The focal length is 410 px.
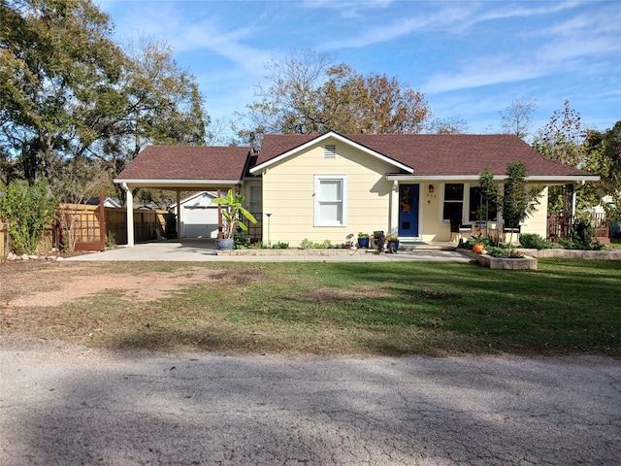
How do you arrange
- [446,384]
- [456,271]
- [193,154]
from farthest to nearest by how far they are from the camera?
[193,154]
[456,271]
[446,384]

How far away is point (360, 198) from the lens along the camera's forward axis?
1445cm

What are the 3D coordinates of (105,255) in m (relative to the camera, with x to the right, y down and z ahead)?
(-6.82, 0.76, 13.48)

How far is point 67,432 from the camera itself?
2.77 meters

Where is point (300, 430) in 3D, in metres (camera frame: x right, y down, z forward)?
(-0.07, 1.37, 2.81)

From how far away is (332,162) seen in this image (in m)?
14.4

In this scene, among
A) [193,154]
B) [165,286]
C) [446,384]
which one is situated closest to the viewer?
[446,384]

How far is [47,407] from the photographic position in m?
3.13

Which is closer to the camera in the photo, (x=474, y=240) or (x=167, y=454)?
(x=167, y=454)

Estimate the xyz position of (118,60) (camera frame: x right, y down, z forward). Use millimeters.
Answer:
(-10600, -9527, 22438)

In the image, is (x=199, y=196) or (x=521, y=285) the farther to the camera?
(x=199, y=196)

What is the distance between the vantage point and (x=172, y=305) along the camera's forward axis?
6.34m

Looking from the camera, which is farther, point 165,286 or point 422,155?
point 422,155

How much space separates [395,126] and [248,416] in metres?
31.0

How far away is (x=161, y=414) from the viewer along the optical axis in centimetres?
302

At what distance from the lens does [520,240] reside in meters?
13.6

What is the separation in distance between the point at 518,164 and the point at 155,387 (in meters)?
11.3

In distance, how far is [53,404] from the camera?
3172mm

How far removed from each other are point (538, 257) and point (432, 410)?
440 inches

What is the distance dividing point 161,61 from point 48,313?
23.7 meters

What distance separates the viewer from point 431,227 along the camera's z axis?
51.7 feet

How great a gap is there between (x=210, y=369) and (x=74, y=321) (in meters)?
2.68

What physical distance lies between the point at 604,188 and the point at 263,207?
1208 cm
